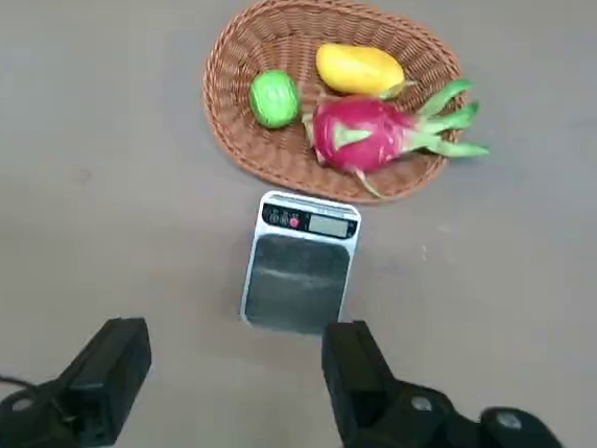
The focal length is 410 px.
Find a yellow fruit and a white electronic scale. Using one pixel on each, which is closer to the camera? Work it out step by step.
Yellow fruit: pixel (352, 69), depth ≈ 51.9 cm
White electronic scale: pixel (306, 236), depth ≈ 59.1 cm
Comparison: 51.9 < 59.1
Closer to the camera: yellow fruit
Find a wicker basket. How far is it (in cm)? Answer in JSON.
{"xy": [278, 32], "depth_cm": 55.8}
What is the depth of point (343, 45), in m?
0.532
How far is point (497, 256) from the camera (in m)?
0.602
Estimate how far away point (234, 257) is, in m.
0.617
